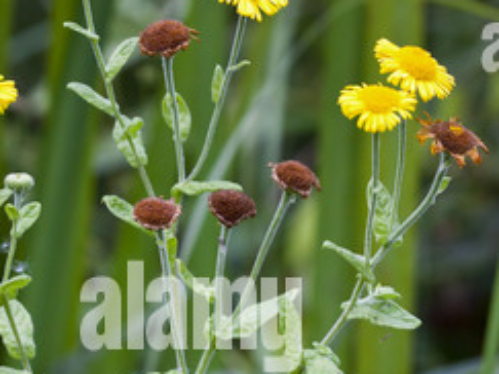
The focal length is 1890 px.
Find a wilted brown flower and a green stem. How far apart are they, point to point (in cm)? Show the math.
Wilted brown flower: at (452, 140), depth ≈ 48.2 cm
Green stem: at (341, 317), depth ≈ 48.1 cm
Offset in the image plane ≈ 5.3 cm
Depth offset = 48.2 - 48.1 = 0.1 cm
Distance = √(offset in the image plane² + depth offset²) = √(5.3² + 0.1²) = 5.3 cm
